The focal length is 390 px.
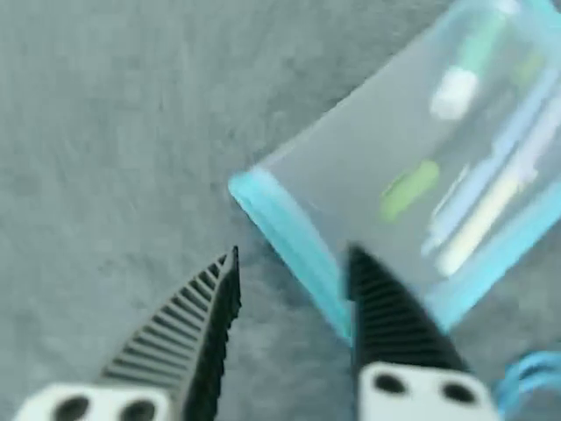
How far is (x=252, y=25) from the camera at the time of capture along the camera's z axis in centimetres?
23.5

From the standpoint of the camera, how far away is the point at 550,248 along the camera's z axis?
22.0 centimetres

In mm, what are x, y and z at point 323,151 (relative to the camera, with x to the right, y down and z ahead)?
(23, -33, 211)

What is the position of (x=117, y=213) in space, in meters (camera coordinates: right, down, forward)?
(-0.084, 0.000, 0.204)

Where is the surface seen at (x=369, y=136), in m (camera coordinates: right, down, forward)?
(0.048, -0.041, 0.215)

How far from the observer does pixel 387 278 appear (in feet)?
0.382

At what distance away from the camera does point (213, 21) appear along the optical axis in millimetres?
234

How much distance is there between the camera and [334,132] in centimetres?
21.4

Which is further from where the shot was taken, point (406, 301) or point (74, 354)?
point (74, 354)

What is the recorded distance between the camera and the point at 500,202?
21.4cm

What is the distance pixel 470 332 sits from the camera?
0.208 meters

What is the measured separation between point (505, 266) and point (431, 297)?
0.158ft

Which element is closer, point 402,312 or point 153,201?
point 402,312

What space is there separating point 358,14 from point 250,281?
172mm

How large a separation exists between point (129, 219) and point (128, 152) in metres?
0.037

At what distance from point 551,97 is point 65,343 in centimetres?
29.6

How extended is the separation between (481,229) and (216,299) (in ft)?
0.534

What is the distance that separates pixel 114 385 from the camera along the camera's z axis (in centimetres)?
7.8

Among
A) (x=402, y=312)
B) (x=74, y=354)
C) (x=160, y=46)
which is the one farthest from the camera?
(x=160, y=46)

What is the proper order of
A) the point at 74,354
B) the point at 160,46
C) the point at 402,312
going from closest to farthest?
the point at 402,312
the point at 74,354
the point at 160,46

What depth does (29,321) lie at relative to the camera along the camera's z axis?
190mm

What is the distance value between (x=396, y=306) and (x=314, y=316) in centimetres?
10.4
